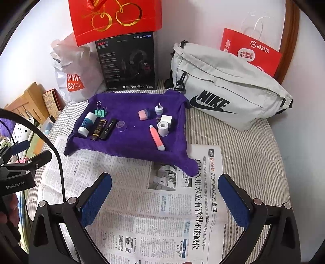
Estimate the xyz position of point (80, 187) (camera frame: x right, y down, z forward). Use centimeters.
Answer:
(-21.7, 12.6, 24.8)

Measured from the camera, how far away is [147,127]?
1.156ft

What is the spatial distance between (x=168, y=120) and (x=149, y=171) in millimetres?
143

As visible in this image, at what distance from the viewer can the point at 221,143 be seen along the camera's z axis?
326 mm

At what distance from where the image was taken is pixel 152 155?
0.280 metres

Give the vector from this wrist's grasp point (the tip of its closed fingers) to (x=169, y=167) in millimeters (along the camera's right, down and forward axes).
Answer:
(10, 34, 160)

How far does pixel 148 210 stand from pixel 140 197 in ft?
0.111

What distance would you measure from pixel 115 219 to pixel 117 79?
46.6cm

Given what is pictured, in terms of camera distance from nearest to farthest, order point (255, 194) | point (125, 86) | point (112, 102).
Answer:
point (255, 194) < point (112, 102) < point (125, 86)

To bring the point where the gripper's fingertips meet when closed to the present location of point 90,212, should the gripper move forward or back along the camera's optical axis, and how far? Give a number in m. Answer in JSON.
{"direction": "back", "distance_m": 0.067}

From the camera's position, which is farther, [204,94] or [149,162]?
[204,94]

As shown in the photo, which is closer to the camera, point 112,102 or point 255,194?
point 255,194

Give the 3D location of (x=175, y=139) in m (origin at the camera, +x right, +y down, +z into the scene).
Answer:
(0.026, 0.003, 0.329)

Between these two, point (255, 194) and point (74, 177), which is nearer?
point (255, 194)

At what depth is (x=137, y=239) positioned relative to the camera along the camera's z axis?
0.189m

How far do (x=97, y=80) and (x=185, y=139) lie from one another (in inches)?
16.29

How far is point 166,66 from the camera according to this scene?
0.466 meters

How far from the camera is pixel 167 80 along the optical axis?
471 millimetres

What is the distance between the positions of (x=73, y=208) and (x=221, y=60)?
1.361 ft

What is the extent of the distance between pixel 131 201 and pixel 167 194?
3.21 inches

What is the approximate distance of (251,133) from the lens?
0.349 meters

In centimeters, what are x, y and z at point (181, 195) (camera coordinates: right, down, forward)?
(3.6, 12.5, 25.1)

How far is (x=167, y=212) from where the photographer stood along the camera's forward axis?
225 mm

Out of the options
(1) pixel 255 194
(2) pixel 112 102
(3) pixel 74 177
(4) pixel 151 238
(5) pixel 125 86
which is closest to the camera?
(4) pixel 151 238

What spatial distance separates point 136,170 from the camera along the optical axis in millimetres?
286

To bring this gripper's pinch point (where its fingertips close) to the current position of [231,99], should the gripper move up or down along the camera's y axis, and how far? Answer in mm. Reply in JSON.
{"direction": "up", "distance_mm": 140}

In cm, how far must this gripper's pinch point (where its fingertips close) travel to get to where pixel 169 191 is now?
15.1
